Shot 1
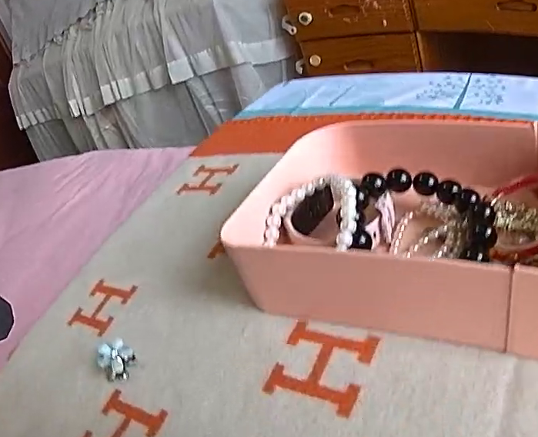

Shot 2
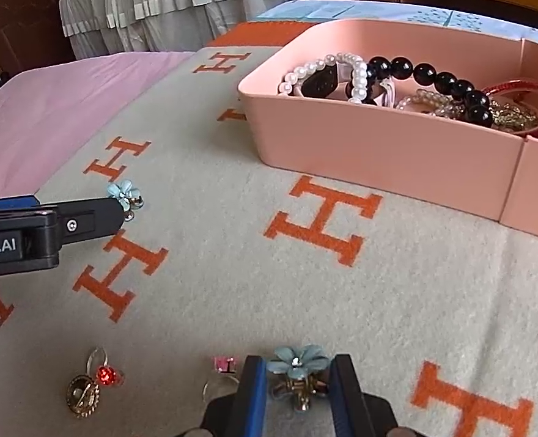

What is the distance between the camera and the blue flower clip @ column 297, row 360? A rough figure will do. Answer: around 12 cm
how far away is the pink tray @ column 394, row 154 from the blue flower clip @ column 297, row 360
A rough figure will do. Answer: around 10 cm
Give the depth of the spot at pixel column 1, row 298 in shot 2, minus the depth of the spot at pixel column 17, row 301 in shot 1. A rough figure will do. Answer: -45 cm
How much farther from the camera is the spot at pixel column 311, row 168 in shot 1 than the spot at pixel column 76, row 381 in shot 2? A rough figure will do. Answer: 16 cm
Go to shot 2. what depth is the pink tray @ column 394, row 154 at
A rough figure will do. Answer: around 16 cm
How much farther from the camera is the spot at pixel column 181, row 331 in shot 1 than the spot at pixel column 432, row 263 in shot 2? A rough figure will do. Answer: 11 cm
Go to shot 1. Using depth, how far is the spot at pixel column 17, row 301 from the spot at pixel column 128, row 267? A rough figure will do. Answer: around 42 cm
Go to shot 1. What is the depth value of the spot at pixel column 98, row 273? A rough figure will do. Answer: around 35 cm
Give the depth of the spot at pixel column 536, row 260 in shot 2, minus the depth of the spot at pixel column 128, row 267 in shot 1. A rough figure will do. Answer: -21 cm
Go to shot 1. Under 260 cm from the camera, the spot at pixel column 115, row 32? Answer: yes
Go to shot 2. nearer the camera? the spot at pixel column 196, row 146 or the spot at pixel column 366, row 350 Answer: the spot at pixel column 366, row 350
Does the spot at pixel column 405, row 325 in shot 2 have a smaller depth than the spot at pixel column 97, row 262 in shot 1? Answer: yes
